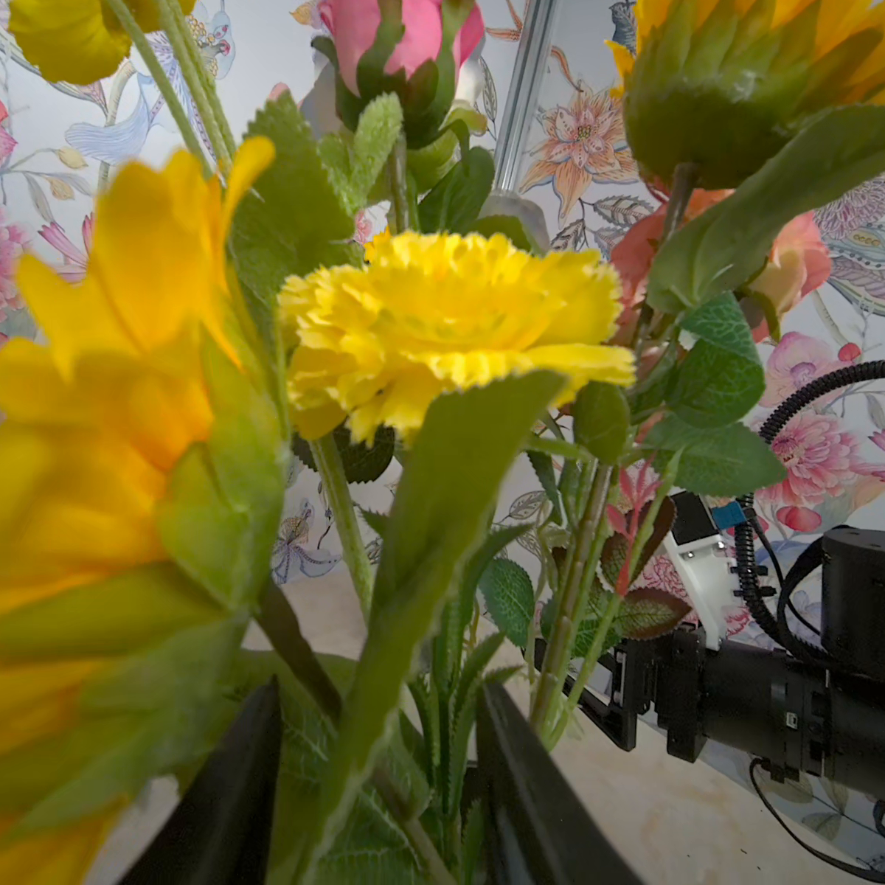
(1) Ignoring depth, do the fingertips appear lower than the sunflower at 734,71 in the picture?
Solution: yes
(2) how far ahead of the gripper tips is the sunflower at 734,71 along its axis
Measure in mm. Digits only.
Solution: 105
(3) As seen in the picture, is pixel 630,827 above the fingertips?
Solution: no
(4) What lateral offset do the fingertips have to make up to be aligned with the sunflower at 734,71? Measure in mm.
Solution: right by 100
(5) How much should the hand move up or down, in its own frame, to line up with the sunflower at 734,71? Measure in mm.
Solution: up by 110
